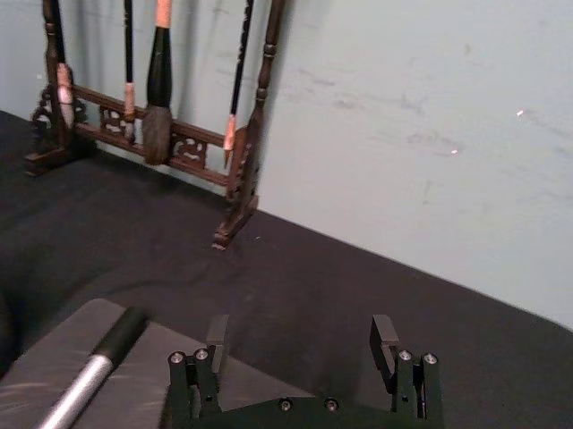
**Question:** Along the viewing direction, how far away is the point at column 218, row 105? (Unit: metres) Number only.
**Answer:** 0.419

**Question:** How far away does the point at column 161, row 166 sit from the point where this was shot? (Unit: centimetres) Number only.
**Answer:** 48.7

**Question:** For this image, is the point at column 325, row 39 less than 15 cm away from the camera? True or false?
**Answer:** False

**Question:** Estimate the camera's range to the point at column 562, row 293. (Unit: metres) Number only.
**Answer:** 0.385

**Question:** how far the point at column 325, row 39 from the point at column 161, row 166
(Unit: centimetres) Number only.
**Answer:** 27.5

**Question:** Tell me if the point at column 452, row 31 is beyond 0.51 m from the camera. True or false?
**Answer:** False

